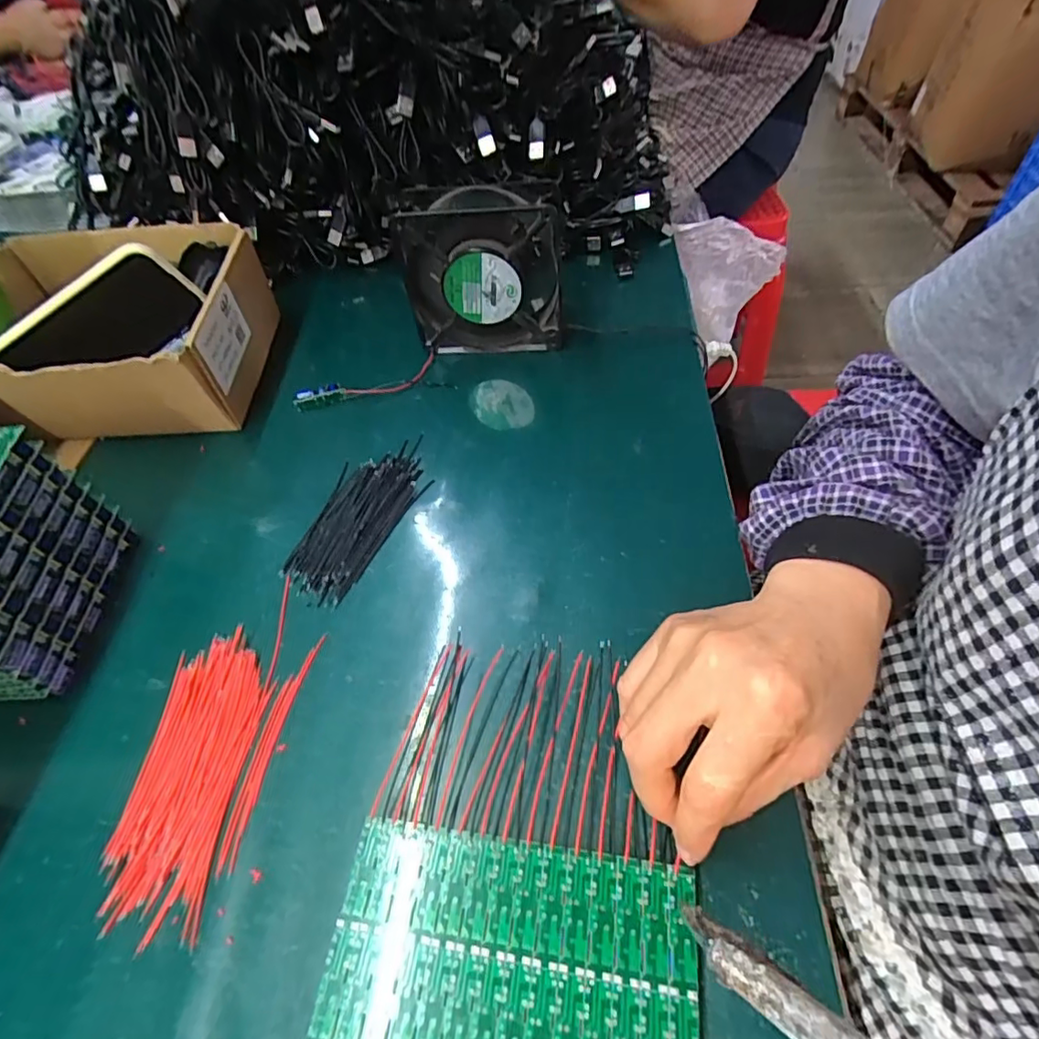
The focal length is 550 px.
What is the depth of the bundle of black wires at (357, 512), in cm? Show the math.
Edge pixels: (420, 438), (305, 591)
True size ~ 13.5 cm
Size in pixels = sqrt((420 - 305)**2 + (591 - 438)**2) = 191 px
Distance from the camera = focal length * true size / size in pixels = 550 * 13.5 / 191 = 38.9 cm
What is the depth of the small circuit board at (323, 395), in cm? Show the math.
Edge pixels: (293, 402), (346, 393)
True size ~ 4.4 cm
Size in pixels = sqrt((346 - 293)**2 + (402 - 393)**2) = 54 px
Distance from the camera = focal length * true size / size in pixels = 550 * 4.4 / 54 = 44.8 cm
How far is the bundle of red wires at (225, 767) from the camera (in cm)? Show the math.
Edge pixels: (287, 581), (138, 953)
True size ~ 21.7 cm
Size in pixels = sqrt((287 - 138)**2 + (953 - 581)**2) = 401 px
Distance from the camera = focal length * true size / size in pixels = 550 * 21.7 / 401 = 29.8 cm
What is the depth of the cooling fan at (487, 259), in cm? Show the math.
Edge pixels: (394, 238), (560, 238)
True size ~ 13.3 cm
Size in pixels = 560 - 394 = 166 px
Distance from the camera = focal length * true size / size in pixels = 550 * 13.3 / 166 = 44.1 cm
